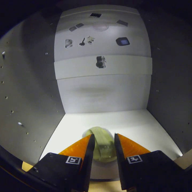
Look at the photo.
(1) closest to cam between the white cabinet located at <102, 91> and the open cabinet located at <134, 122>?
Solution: the open cabinet
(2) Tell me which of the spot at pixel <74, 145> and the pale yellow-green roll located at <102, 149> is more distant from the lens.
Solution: the pale yellow-green roll located at <102, 149>
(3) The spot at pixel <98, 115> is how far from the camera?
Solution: 31.0 cm
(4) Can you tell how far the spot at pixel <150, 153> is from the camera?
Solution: 5.6 cm
